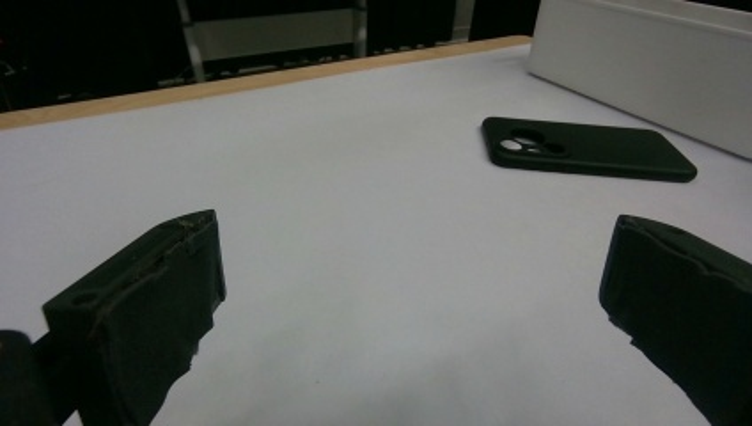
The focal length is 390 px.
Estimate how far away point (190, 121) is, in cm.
35.0
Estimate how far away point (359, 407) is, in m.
0.161
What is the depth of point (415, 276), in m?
0.218
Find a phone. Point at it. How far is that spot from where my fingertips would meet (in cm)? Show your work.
Where the fingertips would meet: at (408, 239), depth ≈ 11.4 cm
Phone: at (529, 144), depth ≈ 32.1 cm
Forward = object depth - fingertip depth = 32.1 - 11.4 = 20.7 cm
Right of the fingertips ≈ 11.8 cm
Down from the fingertips ≈ -6.5 cm
Total distance = sqrt(forward^2 + right^2 + down^2) = sqrt(20.7^2 + 11.8^2 + (-6.5)^2) = 24.7 cm
